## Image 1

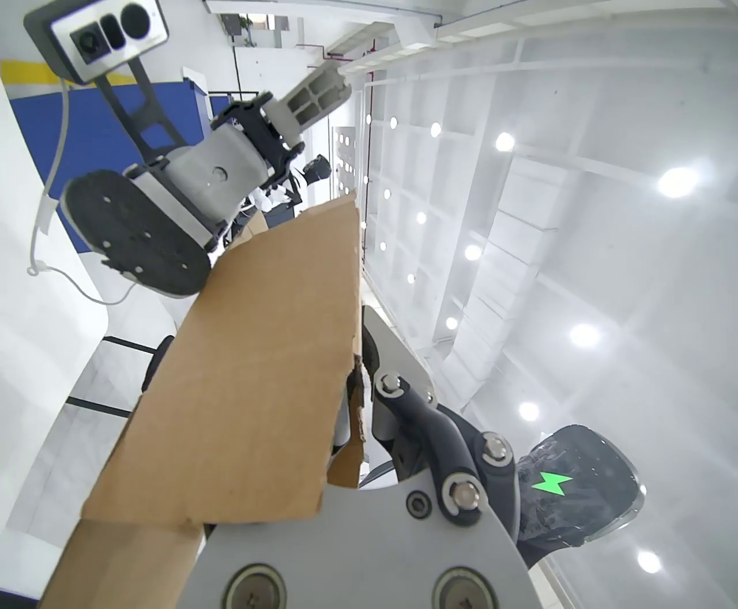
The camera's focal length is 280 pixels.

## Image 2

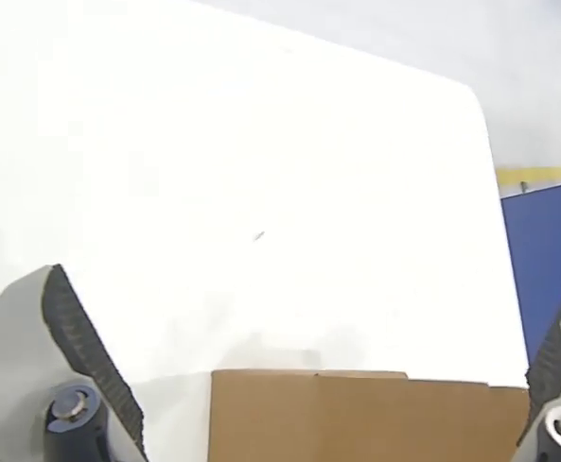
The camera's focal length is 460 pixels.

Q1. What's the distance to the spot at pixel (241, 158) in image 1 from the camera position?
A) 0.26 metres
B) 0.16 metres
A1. B)

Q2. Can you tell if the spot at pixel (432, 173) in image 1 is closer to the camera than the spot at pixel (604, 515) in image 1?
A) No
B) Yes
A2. A)

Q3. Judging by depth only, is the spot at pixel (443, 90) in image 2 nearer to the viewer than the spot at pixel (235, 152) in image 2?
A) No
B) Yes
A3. A)

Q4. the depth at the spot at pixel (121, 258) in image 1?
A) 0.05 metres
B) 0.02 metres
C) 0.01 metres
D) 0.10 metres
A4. D)

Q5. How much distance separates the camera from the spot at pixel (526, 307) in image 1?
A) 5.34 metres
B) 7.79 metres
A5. A)

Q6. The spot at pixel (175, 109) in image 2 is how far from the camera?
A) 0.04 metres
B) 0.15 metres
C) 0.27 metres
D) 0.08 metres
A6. C)

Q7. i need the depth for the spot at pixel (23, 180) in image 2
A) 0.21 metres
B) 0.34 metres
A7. A)

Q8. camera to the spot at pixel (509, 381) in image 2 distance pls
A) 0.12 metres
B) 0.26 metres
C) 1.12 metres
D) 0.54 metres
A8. D)

